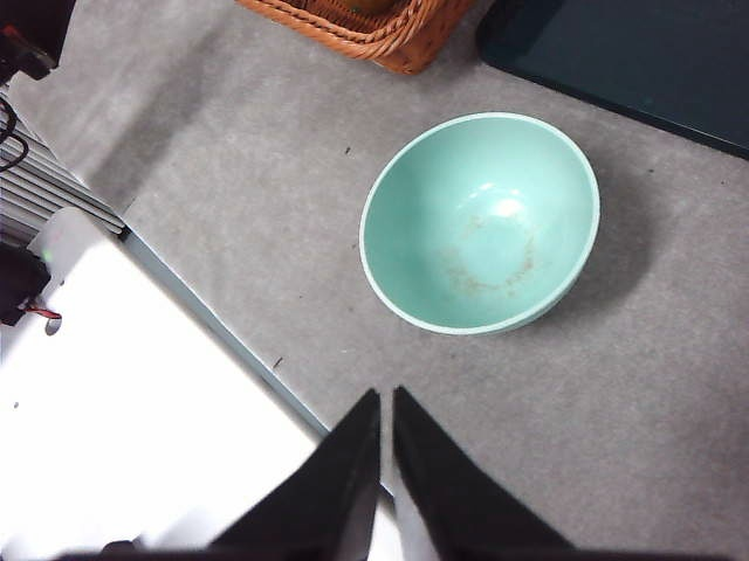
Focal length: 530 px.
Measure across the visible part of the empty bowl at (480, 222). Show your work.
Actual size ~ 12.0 cm
Edge pixels: (361, 223), (598, 223)
Apparent size = 598 - 361 = 237 px
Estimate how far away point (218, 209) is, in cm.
41.4
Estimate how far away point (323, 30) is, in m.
0.341
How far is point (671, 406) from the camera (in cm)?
25.0
